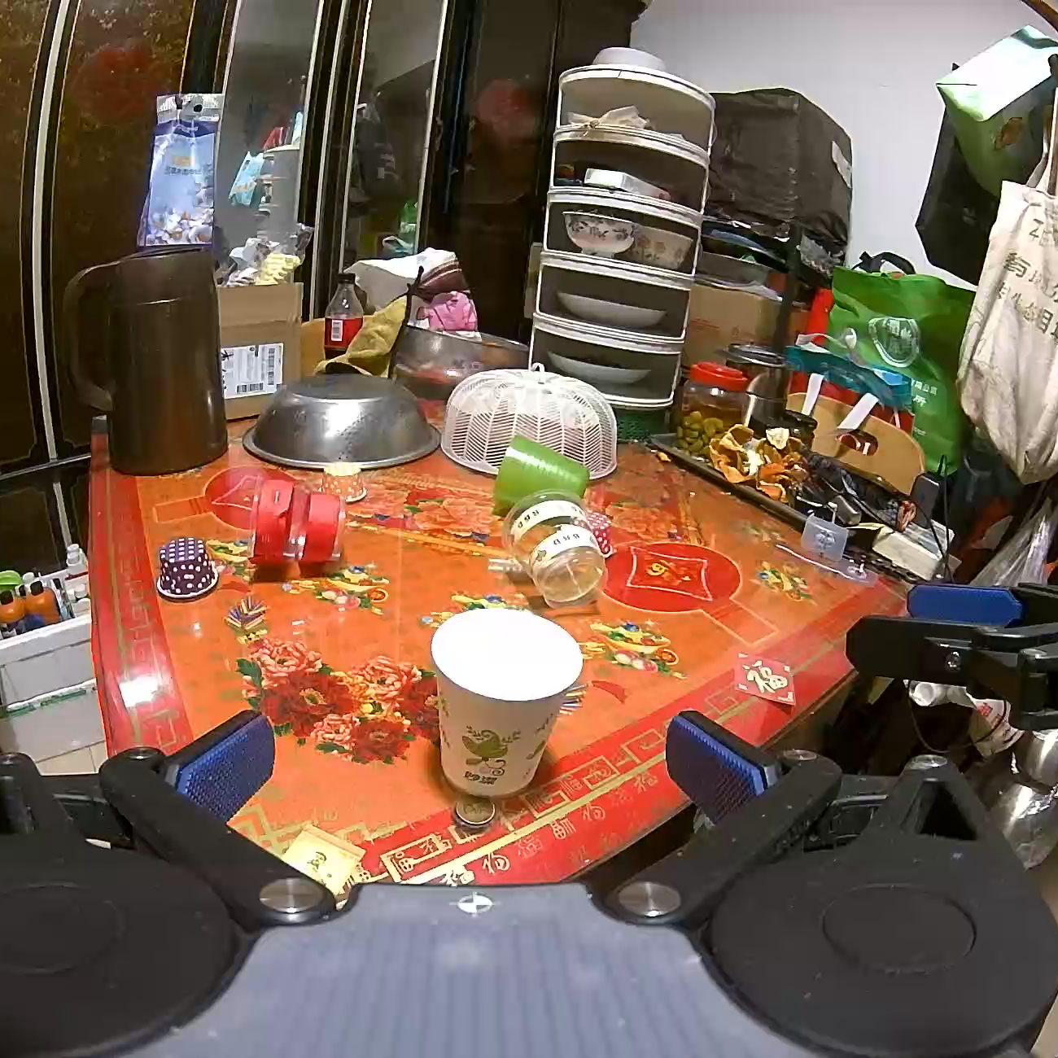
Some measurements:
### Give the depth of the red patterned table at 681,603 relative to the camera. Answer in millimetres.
491 millimetres.

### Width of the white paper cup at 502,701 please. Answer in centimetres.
5.8 centimetres.

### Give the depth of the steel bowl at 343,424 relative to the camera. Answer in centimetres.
67.9 centimetres.

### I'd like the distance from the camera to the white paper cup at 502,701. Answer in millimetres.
253 millimetres.

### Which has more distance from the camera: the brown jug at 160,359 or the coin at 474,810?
The brown jug.

